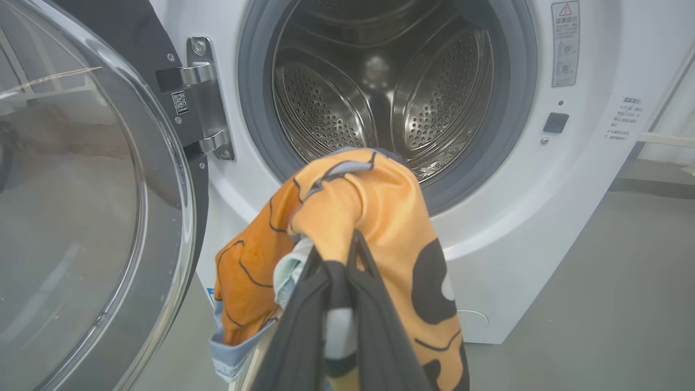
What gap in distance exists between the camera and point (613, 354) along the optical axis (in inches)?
19.92

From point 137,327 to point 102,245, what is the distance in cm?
8.1

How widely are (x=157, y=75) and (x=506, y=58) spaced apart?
0.34 metres

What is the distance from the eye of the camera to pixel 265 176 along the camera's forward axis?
1.204ft

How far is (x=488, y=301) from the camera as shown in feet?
1.45

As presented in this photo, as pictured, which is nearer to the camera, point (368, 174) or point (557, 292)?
point (368, 174)

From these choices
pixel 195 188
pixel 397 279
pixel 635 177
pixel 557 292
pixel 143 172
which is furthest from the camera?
pixel 635 177

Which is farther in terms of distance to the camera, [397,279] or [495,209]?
[495,209]

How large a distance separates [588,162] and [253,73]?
396 mm

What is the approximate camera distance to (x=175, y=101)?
0.26m

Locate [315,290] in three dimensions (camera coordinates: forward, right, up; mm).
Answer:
(71, -8, -27)

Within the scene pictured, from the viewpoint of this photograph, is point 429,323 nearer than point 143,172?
Yes

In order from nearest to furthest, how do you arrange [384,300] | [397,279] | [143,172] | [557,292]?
1. [384,300]
2. [397,279]
3. [143,172]
4. [557,292]

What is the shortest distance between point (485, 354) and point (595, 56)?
1.698 ft

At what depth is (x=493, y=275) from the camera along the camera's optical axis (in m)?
0.41

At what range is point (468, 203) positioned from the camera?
36.5 cm

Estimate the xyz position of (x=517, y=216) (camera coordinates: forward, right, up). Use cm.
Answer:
(35.4, 22.9, -3.6)

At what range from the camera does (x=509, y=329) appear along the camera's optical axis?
1.584 feet

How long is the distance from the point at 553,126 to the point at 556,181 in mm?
70

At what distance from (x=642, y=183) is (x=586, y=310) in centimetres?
83.8

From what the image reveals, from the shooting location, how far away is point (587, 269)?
69.3cm

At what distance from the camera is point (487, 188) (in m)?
0.35

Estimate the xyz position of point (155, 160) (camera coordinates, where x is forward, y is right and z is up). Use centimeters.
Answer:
(19.5, -14.0, 2.2)
